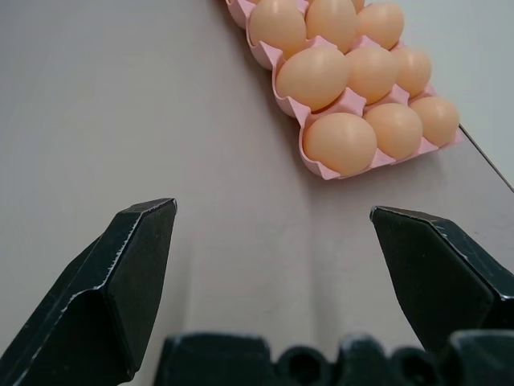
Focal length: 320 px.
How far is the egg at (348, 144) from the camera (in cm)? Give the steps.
Real size ~ 4.0 cm
Edge pixels: (311, 126), (373, 157)
Size in pixels = sqrt((373 - 311)**2 + (157 - 126)**2) = 69 px
Distance = focal length * real size / size in pixels = 320 * 4.0 / 69 = 18.6 cm
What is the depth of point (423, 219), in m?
0.076
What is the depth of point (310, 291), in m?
0.169
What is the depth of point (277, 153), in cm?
20.9
